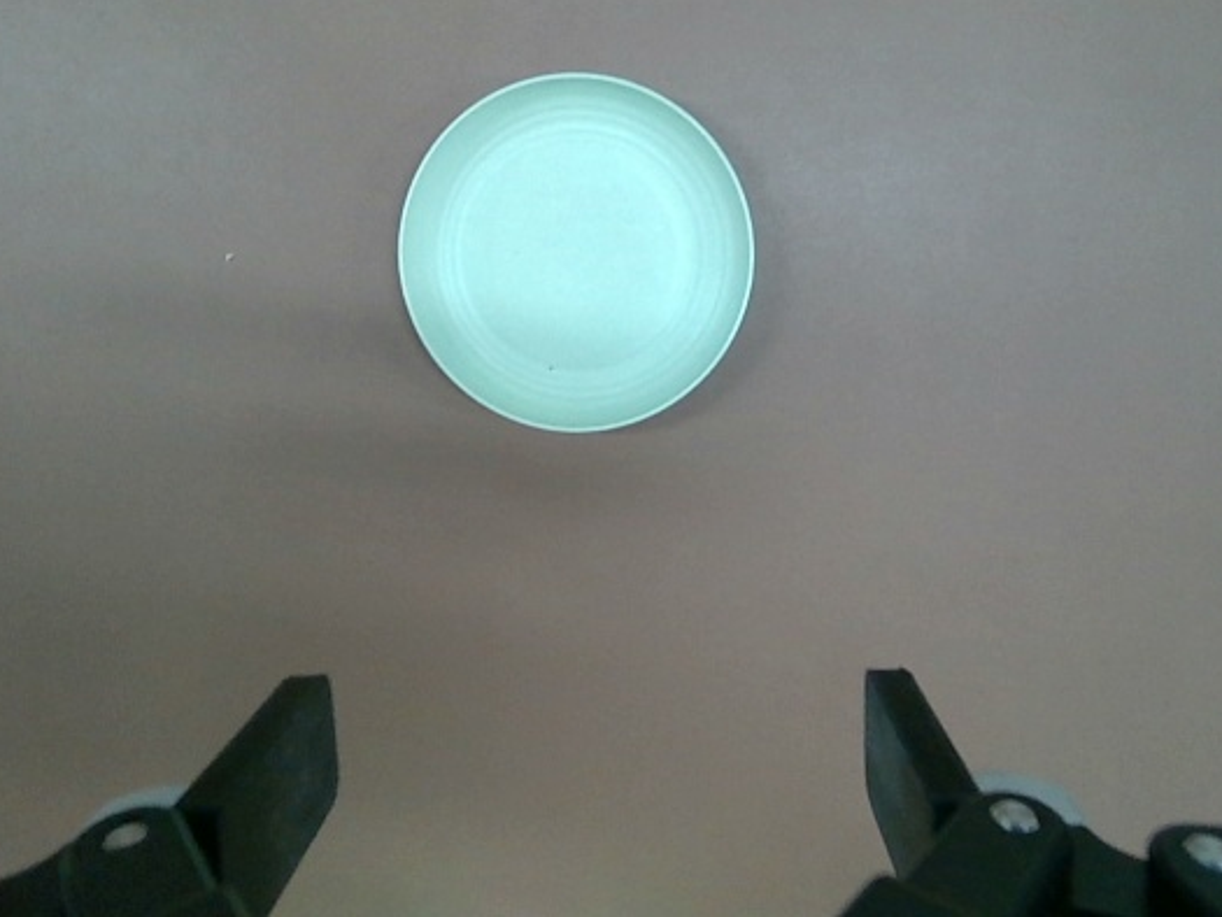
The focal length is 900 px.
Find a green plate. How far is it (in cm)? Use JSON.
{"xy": [573, 219], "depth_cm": 58.5}
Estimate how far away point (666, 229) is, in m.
0.58
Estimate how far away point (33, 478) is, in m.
0.62
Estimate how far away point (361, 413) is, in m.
0.61
